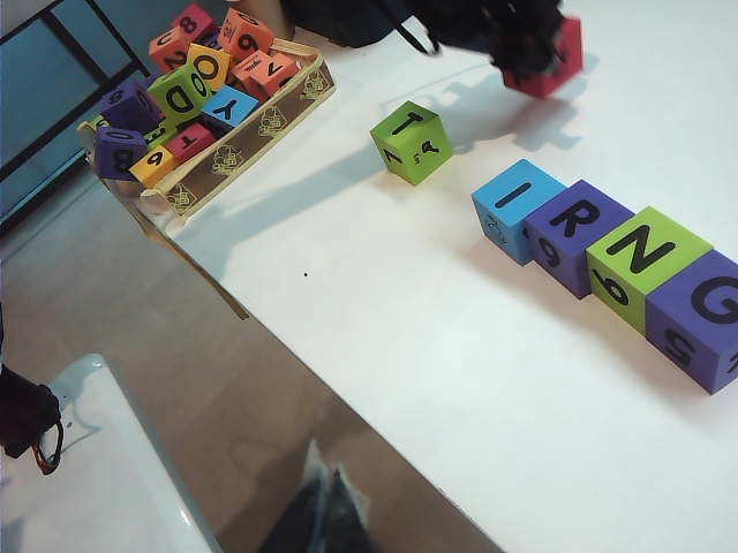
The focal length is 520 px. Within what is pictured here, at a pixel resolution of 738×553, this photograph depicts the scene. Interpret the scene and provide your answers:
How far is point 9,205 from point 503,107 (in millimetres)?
2823

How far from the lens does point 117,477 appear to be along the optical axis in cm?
44.6

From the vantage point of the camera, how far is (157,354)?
167.6 cm

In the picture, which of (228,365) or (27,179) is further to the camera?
(27,179)

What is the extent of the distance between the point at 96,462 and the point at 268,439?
0.89 meters

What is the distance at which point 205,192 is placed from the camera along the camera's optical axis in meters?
0.64

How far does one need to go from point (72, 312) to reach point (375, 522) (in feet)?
5.00

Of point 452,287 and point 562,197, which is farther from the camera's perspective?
point 452,287

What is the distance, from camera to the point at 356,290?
46.2 centimetres

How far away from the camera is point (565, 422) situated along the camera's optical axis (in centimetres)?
32.9

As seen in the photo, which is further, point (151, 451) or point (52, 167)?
point (52, 167)

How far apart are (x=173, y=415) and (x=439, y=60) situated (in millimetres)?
1264

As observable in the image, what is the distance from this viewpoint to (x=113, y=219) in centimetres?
231.9

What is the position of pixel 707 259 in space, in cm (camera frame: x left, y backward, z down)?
(-19.1, -30.3, -0.9)

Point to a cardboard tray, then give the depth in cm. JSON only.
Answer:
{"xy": [248, 128], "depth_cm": 63.3}

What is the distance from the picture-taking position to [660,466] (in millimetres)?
296

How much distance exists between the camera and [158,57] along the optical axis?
726 millimetres

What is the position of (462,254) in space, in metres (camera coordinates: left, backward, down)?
(-0.073, -0.441, -0.017)
